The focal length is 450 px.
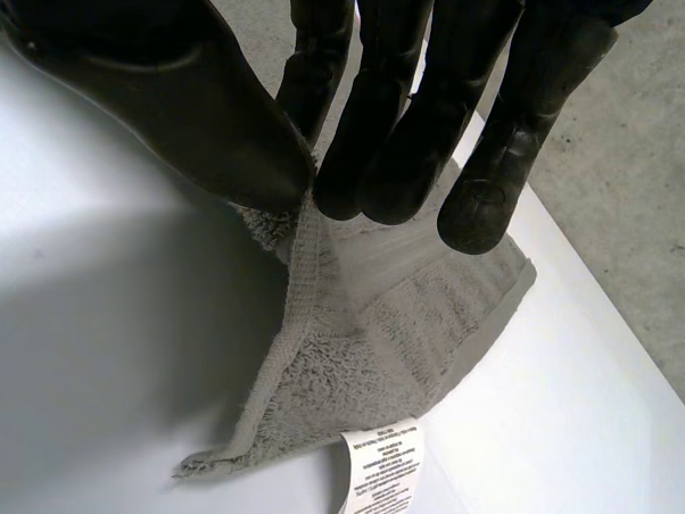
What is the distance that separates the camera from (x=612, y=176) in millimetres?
623

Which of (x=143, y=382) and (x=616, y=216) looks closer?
(x=143, y=382)

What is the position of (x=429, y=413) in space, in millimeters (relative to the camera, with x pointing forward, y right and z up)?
(240, 46, -83)

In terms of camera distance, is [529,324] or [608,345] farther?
[608,345]

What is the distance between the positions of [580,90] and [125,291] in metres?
0.657

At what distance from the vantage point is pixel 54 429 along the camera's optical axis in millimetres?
134

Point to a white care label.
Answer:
(380, 475)

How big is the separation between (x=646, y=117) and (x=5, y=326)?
2.309 feet

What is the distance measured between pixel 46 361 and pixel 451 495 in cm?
18.7

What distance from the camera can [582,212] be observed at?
654 millimetres

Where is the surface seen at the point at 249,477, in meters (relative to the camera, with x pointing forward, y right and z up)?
(0.164, -0.034, -0.081)

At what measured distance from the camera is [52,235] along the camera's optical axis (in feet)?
0.523

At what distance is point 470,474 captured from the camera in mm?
236

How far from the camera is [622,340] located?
1.891 ft

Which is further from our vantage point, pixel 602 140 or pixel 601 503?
pixel 602 140

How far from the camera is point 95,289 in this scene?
0.160 m

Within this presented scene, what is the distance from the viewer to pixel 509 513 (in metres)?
0.240

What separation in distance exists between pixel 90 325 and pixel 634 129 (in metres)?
0.678
